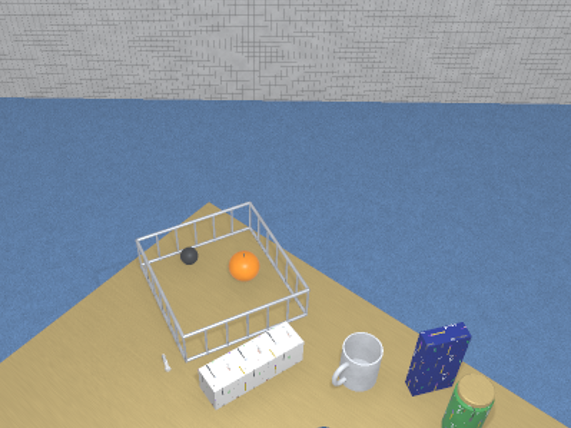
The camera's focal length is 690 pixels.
Which of the mug at (359, 352) or pixel (252, 232) is the shorter distance from the camera?
[1] pixel (252, 232)
[2] the mug at (359, 352)
[2]

What distance separates the box at (251, 364) from the camera?
[1] 69 cm
[2] 35 cm
[3] 17 cm
[4] 137 cm
[4]

how far the box at (251, 364) from pixel (254, 412)
[1] 10 cm
[2] 6 cm
[1]

Estimate the distance that separates the mug at (359, 352) and pixel (242, 278).
[1] 9 cm
[2] 31 cm
[3] 13 cm
[4] 20 cm
[2]

please estimate depth for pixel (242, 278)
[1] 742 cm
[2] 342 cm
[3] 157 cm
[4] 1614 cm
[3]

